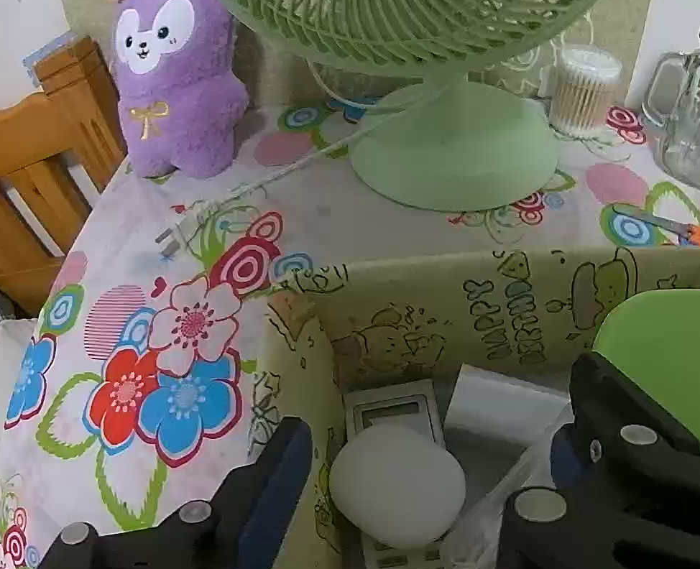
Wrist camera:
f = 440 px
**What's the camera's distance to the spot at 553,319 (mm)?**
172 millimetres.

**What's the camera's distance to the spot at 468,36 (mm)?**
188 millimetres.

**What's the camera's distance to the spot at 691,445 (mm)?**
57 millimetres.

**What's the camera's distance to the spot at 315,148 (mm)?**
381 millimetres.

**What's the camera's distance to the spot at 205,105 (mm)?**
338 millimetres.

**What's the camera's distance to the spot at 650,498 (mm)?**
54 millimetres.

